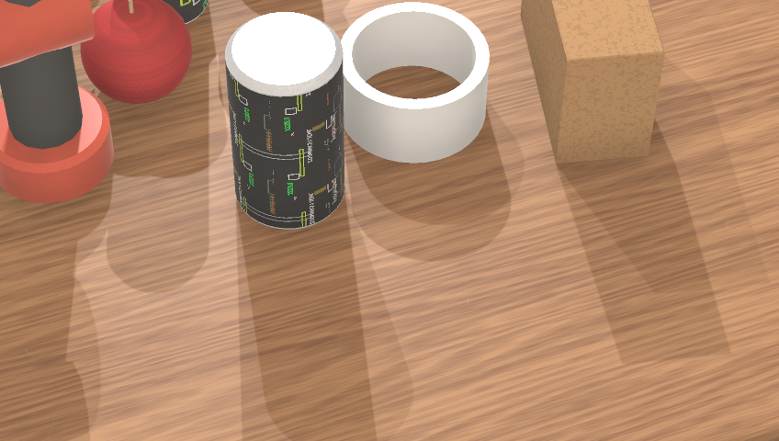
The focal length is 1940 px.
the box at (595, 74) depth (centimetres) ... 113.8
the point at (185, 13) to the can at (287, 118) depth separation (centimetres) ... 17.7
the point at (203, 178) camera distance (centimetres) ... 118.5
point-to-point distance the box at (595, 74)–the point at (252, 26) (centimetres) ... 20.4
